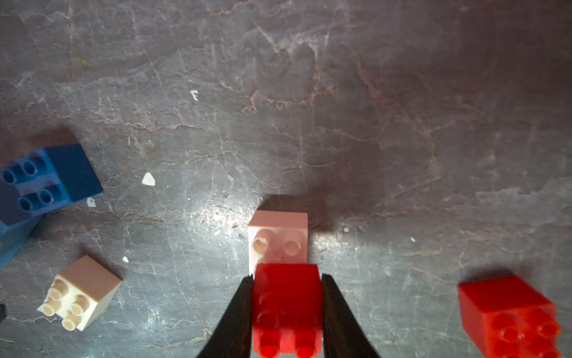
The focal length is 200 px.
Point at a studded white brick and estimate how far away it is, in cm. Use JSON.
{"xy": [279, 236], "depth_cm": 10.4}
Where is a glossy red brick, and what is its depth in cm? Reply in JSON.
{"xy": [286, 300], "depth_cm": 8.6}
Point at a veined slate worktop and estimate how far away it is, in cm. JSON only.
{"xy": [371, 93], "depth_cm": 10.2}
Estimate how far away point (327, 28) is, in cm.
9.7
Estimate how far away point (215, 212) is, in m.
0.128
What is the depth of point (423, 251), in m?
0.119
